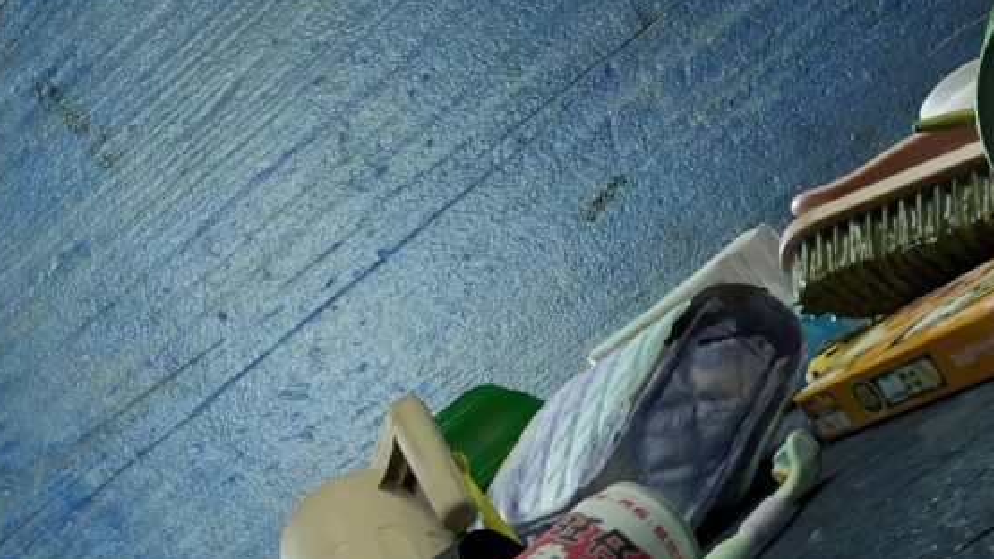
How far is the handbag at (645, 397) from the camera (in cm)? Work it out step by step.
Edge pixels: (512, 528), (805, 339)
True size ~ 16.7 cm
Apparent size = sqrt((805 - 512)**2 + (528 - 339)**2) = 349 px
Focal length ~ 1640 px
Depth = focal length * true size / apparent size = 1640 * 16.7 / 349 = 78.5 cm
